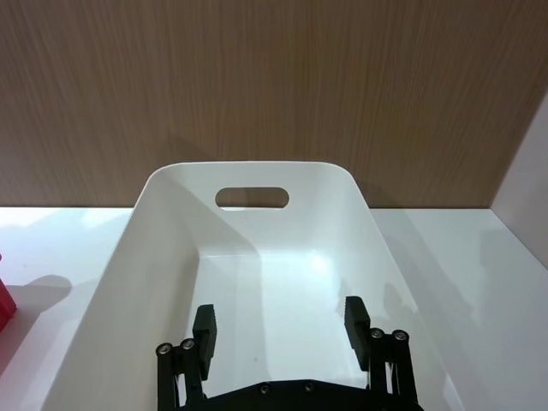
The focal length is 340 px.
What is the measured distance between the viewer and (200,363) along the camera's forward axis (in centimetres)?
13.9

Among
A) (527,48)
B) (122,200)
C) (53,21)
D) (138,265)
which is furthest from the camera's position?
(122,200)

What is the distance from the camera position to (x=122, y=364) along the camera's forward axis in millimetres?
190

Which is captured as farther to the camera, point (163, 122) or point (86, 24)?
point (163, 122)

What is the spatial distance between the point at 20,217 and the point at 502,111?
2.105 feet

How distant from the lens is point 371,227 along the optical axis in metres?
0.272

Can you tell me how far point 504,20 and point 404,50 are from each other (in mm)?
103

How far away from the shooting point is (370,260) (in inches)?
10.81

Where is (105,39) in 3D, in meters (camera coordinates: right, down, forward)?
(-0.176, -0.175, 0.352)

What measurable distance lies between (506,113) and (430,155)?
0.320ft

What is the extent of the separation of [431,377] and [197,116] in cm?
35.0

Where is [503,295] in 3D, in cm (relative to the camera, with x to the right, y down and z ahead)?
(25.3, 9.8, 36.5)

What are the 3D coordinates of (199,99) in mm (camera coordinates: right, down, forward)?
(-85, -124, 392)

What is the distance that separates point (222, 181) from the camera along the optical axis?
1.148ft

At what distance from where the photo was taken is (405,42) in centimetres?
36.0

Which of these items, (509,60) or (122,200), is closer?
(509,60)

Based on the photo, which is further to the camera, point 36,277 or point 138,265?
point 36,277

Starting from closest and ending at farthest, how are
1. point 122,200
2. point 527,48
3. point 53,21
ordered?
1. point 53,21
2. point 527,48
3. point 122,200

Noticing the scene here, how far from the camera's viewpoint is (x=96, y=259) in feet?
1.296

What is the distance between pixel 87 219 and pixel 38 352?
0.201 meters

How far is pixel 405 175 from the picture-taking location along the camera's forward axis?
0.458 m

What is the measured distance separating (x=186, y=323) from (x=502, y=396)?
11.12 inches

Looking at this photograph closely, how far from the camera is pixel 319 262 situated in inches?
15.33
